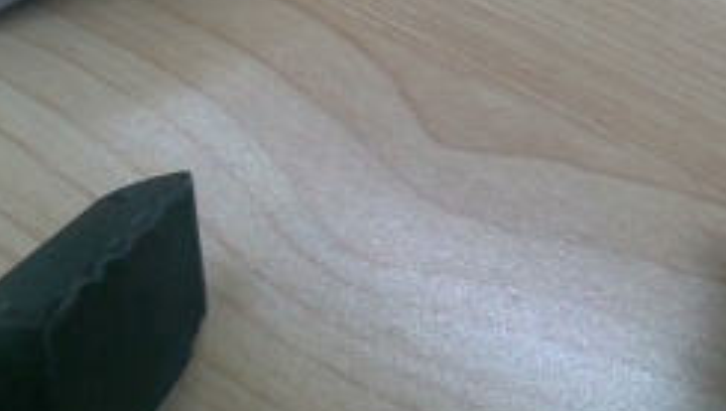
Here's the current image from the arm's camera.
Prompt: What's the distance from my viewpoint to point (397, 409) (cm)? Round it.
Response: It's about 9 cm away.

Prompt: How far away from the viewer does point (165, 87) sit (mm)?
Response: 121 mm or so.

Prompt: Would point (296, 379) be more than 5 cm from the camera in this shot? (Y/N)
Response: Y

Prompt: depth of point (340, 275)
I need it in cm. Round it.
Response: Roughly 10 cm from the viewpoint.

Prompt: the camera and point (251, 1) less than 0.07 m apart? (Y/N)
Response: N

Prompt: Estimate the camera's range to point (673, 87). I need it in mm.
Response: Its depth is about 111 mm.

